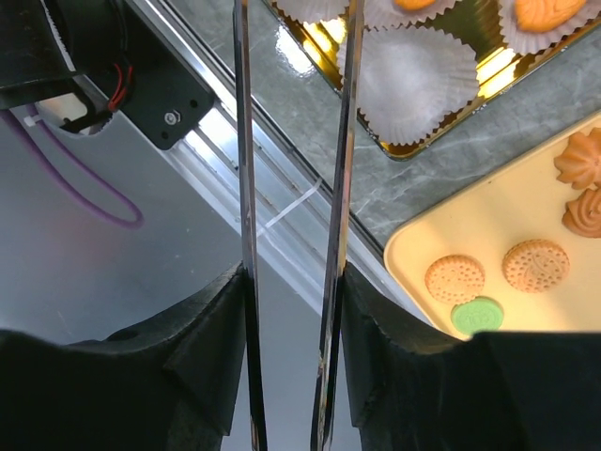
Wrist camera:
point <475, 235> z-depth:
304 millimetres.
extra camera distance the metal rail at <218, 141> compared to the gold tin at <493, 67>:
80 millimetres.
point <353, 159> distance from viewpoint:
293 millimetres.
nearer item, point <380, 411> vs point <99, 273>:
Point <380, 411>.
